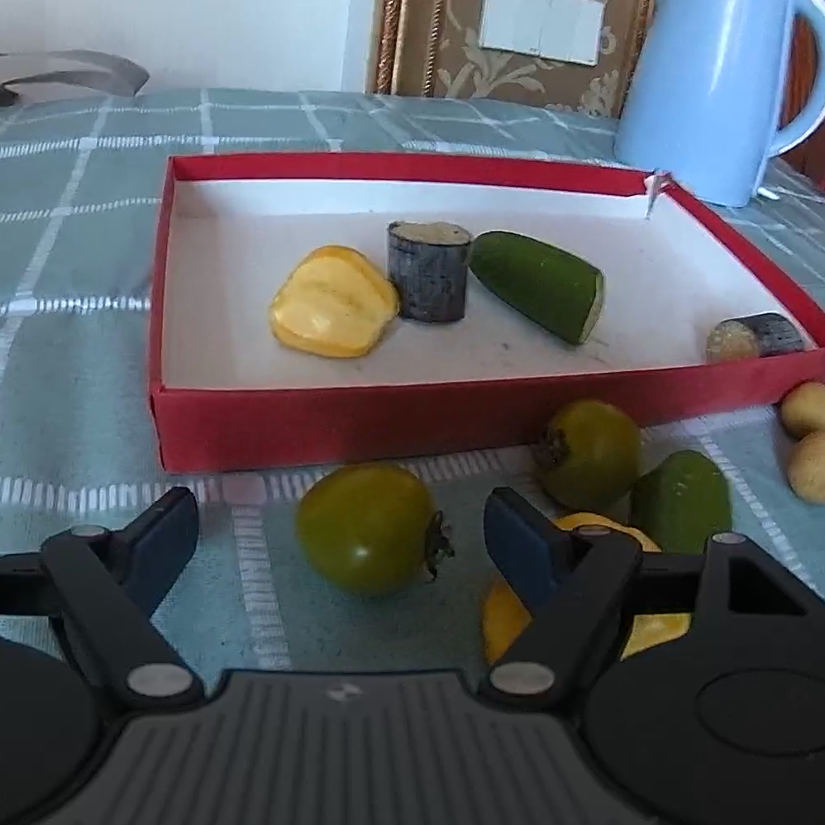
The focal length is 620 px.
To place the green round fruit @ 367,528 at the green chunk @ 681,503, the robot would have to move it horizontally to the right in the image.
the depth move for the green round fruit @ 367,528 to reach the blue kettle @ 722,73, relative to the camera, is farther
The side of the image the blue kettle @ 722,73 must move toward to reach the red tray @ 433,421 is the left.
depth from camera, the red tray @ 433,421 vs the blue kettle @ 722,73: closer
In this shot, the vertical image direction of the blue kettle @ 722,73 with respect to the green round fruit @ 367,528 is up.
